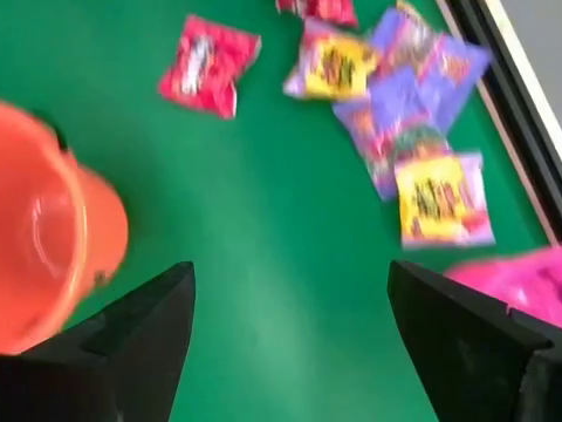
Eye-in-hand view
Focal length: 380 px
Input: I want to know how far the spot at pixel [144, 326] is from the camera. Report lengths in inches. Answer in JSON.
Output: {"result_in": 3}
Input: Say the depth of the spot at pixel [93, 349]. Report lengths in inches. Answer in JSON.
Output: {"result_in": 2}
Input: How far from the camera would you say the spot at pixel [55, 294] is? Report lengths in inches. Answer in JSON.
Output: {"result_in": 13}
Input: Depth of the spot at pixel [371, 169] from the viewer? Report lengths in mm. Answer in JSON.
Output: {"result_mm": 352}
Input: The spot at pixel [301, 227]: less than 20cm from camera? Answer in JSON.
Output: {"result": false}
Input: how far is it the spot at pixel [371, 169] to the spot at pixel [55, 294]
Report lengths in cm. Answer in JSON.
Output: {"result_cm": 31}
